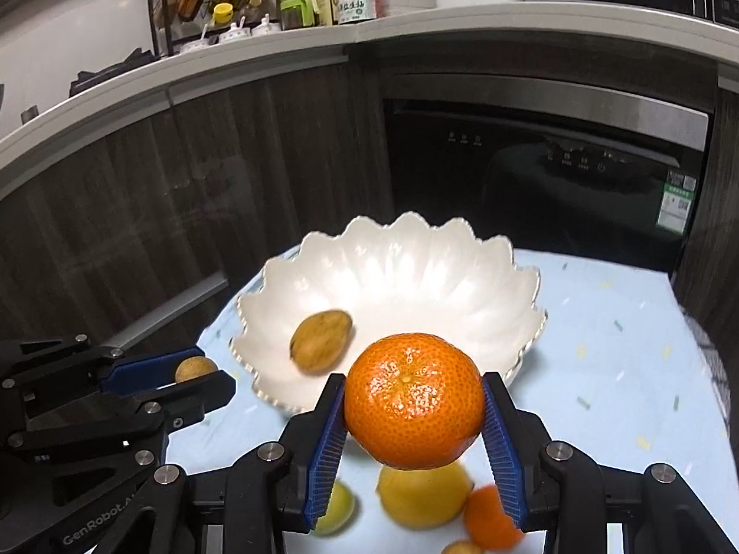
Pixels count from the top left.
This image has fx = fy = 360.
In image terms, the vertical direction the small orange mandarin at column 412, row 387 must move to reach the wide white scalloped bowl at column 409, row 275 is up.
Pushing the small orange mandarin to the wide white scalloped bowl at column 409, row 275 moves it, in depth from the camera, farther
